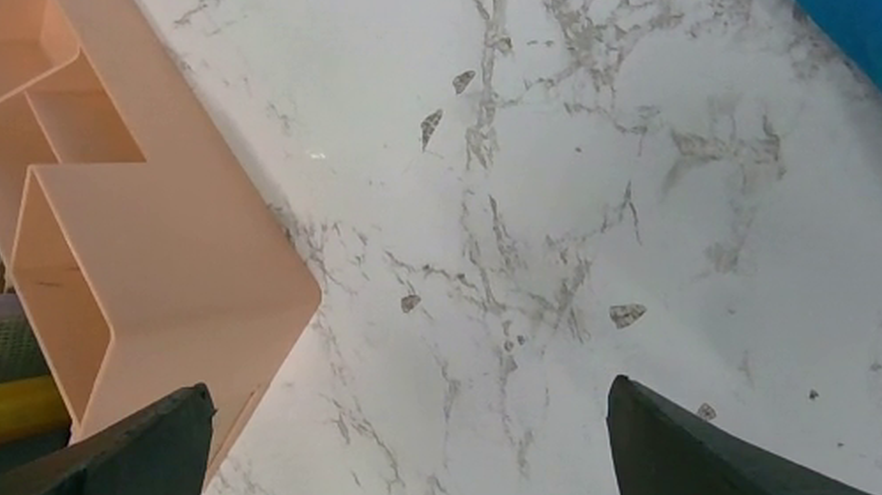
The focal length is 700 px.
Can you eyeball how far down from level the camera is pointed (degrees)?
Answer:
Around 48°
